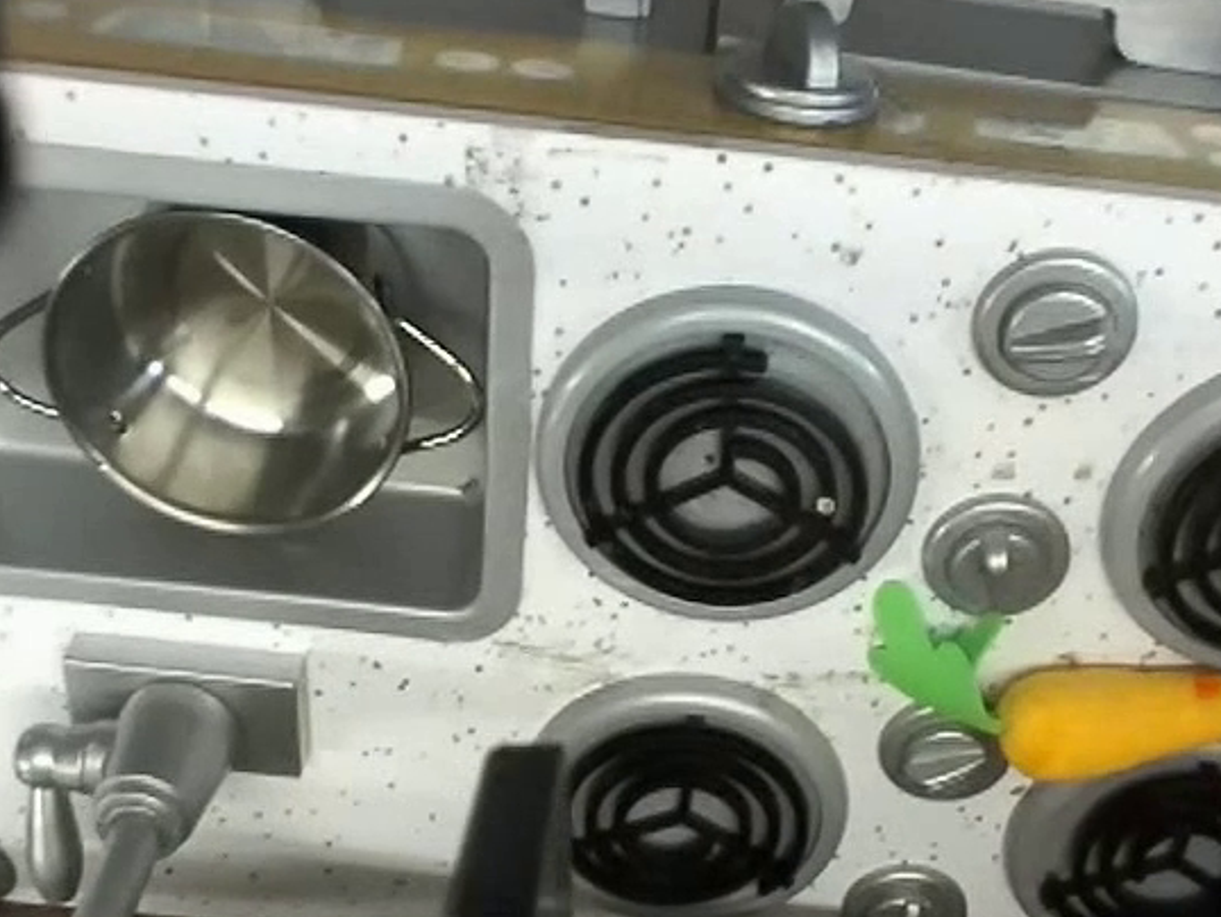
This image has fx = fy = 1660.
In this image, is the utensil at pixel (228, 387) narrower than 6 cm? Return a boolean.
False
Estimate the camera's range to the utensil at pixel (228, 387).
58.3 cm
